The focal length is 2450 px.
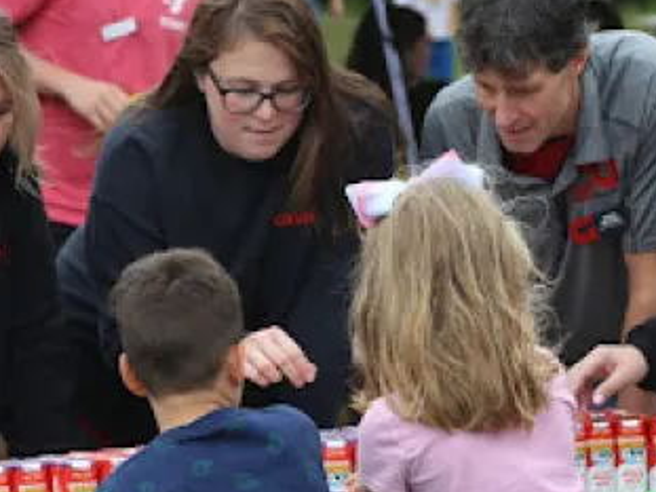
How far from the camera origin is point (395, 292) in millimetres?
3565

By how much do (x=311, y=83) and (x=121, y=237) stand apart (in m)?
0.44

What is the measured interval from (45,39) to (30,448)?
2.62 metres

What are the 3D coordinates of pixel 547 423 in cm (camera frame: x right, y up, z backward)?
(32, -26, -361)

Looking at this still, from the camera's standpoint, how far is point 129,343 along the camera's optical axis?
3.38 m

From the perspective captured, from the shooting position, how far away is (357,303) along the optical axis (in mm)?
3634

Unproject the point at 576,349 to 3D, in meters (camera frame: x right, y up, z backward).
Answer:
(0.46, -0.19, -4.56)

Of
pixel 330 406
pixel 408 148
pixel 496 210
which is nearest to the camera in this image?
pixel 496 210

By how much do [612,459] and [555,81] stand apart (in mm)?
649

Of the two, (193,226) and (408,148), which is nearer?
(193,226)

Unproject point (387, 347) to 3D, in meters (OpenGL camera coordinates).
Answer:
(0.09, -0.15, -3.56)

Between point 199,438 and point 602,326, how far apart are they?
55.5 inches

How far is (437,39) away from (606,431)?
47.9ft

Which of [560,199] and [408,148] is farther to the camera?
[408,148]

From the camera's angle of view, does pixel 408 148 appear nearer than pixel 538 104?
No

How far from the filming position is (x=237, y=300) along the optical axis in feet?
11.3

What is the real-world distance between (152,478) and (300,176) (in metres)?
1.08

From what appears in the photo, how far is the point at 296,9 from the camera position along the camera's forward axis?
4.13 m

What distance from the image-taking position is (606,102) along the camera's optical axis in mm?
4393

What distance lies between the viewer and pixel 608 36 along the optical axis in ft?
14.9

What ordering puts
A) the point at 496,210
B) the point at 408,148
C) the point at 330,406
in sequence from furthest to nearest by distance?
the point at 408,148
the point at 330,406
the point at 496,210

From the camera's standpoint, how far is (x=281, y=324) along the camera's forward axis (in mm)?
4343

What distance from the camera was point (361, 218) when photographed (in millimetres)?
3885
